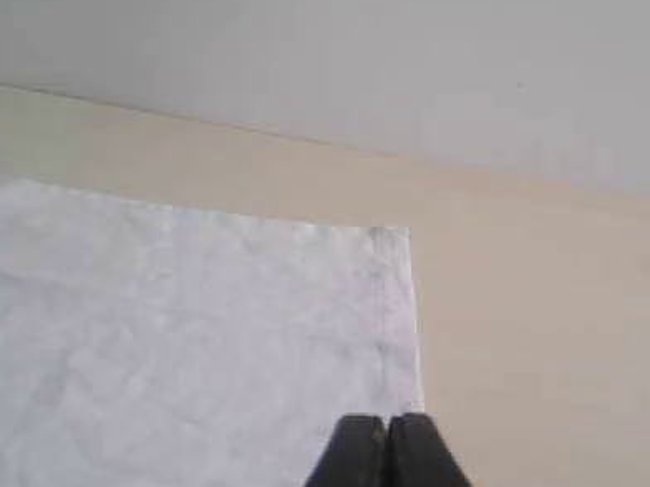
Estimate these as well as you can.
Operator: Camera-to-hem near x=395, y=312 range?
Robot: 46.4 cm
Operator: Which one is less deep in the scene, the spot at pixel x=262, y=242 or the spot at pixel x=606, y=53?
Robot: The spot at pixel x=262, y=242
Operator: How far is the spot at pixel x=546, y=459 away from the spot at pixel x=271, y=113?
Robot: 37.1 cm
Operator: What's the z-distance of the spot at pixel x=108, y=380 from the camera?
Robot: 39.2 cm
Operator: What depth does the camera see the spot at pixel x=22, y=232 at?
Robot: 48.1 cm
